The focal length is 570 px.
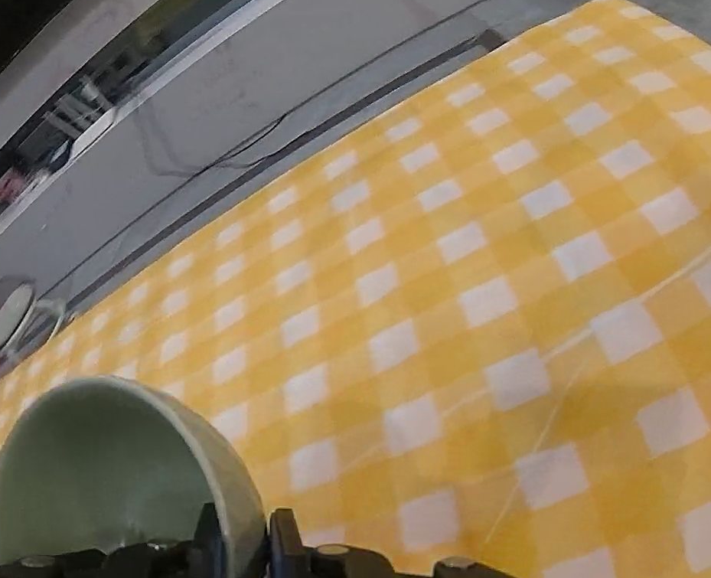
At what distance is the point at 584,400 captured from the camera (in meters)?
0.253

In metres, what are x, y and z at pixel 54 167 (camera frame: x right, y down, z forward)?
(-0.936, -0.424, 1.638)

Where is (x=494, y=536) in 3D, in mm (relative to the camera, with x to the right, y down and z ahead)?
(65, 106, 234)

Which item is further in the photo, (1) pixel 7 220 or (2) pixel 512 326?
(1) pixel 7 220

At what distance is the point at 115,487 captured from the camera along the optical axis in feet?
0.522

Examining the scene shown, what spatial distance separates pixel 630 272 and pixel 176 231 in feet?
4.609

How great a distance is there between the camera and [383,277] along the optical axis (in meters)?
0.378

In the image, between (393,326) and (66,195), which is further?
(66,195)

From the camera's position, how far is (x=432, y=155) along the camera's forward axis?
43.3 cm

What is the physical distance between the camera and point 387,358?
33.1 centimetres

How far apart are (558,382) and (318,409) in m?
0.142

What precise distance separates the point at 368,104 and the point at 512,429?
1251 mm

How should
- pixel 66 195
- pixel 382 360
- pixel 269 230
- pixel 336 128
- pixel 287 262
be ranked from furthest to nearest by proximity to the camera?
pixel 66 195
pixel 336 128
pixel 269 230
pixel 287 262
pixel 382 360

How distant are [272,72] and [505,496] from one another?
1.483m

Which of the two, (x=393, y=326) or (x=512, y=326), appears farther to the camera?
(x=393, y=326)

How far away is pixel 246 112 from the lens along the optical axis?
1584mm

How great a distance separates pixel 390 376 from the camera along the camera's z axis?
12.71 inches

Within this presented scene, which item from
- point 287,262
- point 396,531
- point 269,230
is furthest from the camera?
point 269,230

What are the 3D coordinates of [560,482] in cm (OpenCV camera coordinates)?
(9.4, 8.1, 23.4)

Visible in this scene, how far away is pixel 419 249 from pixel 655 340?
0.169 m

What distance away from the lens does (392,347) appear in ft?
1.100

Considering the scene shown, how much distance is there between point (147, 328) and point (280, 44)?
120.3cm

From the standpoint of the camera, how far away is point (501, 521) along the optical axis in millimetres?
236
